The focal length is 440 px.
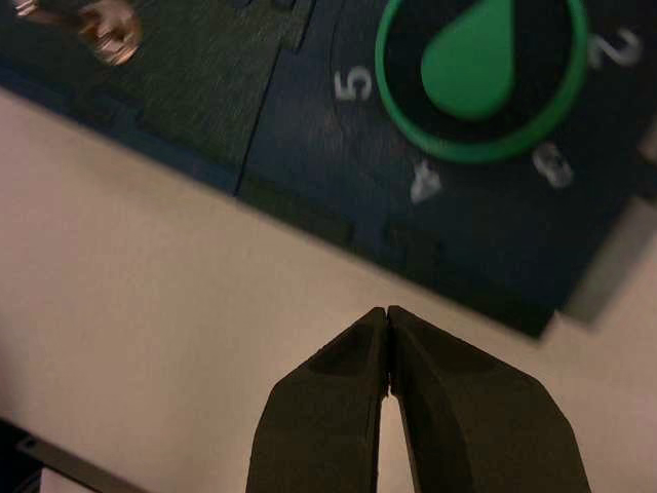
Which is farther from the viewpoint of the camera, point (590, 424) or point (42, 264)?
point (42, 264)

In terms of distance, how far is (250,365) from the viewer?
260mm

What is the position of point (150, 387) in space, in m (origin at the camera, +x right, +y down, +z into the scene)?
(-0.113, 0.090, 0.287)

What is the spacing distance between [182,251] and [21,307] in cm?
13.3

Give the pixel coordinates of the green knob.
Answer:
(474, 68)

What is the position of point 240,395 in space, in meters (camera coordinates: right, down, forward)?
(-0.052, 0.090, 0.269)

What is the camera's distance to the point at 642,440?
0.203 metres

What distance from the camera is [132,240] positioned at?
25.8cm

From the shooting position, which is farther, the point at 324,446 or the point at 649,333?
the point at 649,333

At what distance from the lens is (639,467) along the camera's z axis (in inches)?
8.16

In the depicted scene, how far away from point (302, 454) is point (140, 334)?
23.5 cm

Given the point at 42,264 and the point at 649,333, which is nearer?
the point at 649,333

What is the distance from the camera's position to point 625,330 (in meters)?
0.190

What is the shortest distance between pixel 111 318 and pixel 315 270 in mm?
140

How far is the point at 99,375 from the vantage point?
0.974 feet

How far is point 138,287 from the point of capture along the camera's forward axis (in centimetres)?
26.7

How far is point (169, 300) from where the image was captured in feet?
0.863
